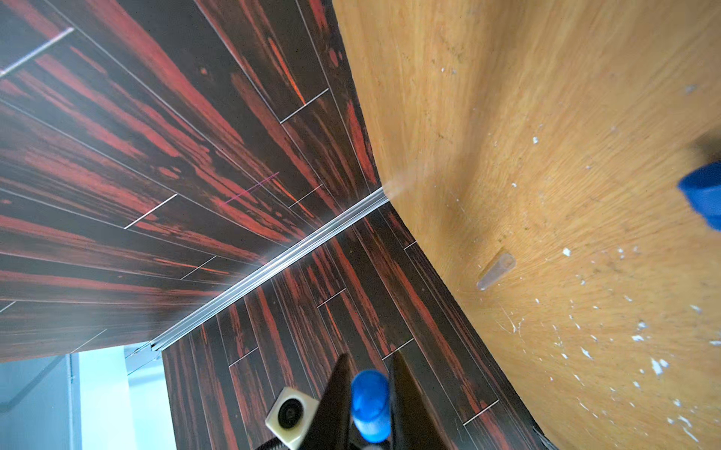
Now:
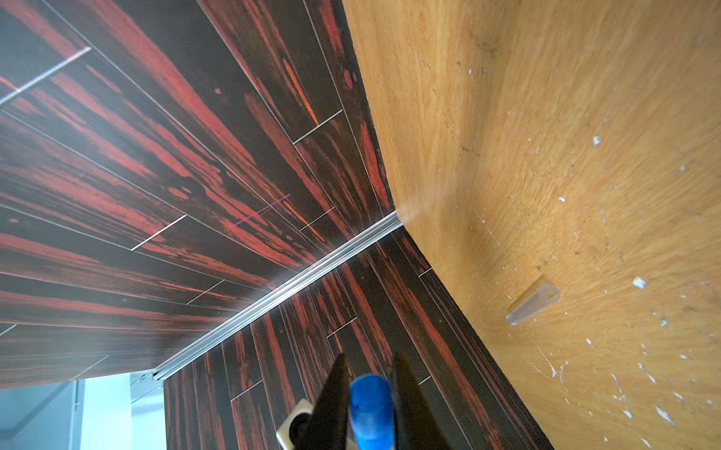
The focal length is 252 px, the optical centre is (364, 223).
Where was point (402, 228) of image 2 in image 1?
[388, 204]
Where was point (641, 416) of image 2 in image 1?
[573, 356]
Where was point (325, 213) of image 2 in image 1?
[313, 190]
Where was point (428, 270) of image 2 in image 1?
[413, 243]
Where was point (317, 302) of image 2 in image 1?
[307, 275]
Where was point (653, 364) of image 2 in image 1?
[578, 315]
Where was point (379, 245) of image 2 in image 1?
[366, 220]
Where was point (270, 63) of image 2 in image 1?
[256, 42]
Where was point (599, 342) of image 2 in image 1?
[543, 300]
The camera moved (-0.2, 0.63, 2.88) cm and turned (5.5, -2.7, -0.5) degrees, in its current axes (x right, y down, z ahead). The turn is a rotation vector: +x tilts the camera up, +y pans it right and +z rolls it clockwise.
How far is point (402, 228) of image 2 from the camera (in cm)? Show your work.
Match in image 1: (388, 204)
Lens distortion: small
Without the rotation = (388, 204) rotated by (-5.5, 2.7, 0.5) degrees = (400, 228)
Parallax in x = 400 - 402 = -2 px, too small to triangulate
Depth by eye ~ 84.9 cm
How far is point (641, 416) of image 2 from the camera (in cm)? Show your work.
Match in image 1: (573, 356)
Lens distortion: small, but non-square pixels can throw off triangulation
Depth by eye ~ 20.2 cm
